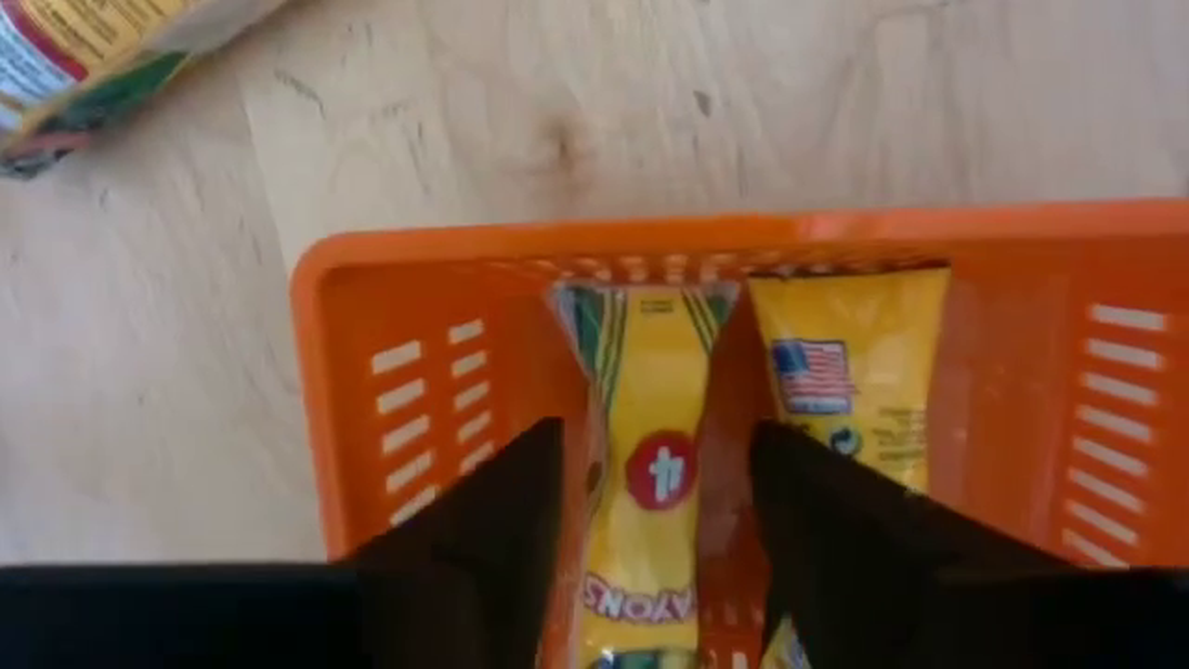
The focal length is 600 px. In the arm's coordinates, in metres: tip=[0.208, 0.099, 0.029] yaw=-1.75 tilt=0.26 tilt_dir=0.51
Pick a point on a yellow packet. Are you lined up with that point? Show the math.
Yellow packet: pixel (848, 326)
Where the gripper would land: (656, 439)
Gap right in the picture ≈ 0.029 m
Gap up in the picture ≈ 0.024 m
Picture right, in the arm's axes = (cos(yaw), sin(yaw)) = (cos(-1.75), sin(-1.75)) = (-0.178, -0.984)
Picture up, in the arm's axes = (-sin(yaw), cos(yaw)) = (0.984, -0.178)
Move = gap right × picture right + gap up × picture up = 0.029 × (-0.178, -0.984) + 0.024 × (0.984, -0.178) = (0.018, -0.033) m
New position = tip + move = (0.208, 0.099) + (0.018, -0.033) = (0.226, 0.066) m
Length of the move = √(0.018² + (-0.033)²) = 0.038 m
Lined up (within 0.02 m)? 0.038 ≥ 0.02, so no
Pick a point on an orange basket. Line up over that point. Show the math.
Orange basket: pixel (439, 365)
Where the gripper would land: (656, 439)
Gap right in the picture ≈ -0.041 m
Gap up in the picture ≈ 0.013 m
Picture right, in the arm's axes = (cos(yaw), sin(yaw)) = (cos(-1.75), sin(-1.75)) = (-0.178, -0.984)
Picture up, in the arm's axes = (-sin(yaw), cos(yaw)) = (0.984, -0.178)
Move = gap right × picture right + gap up × picture up = -0.041 × (-0.178, -0.984) + 0.013 × (0.984, -0.178) = (0.020, 0.038) m
New position = tip + move = (0.208, 0.099) + (0.020, 0.038) = (0.228, 0.137) m
Length of the move = √(0.020² + 0.038²) = 0.043 m
Lined up already (within 0.02 m)? 0.043 ≥ 0.02, so no
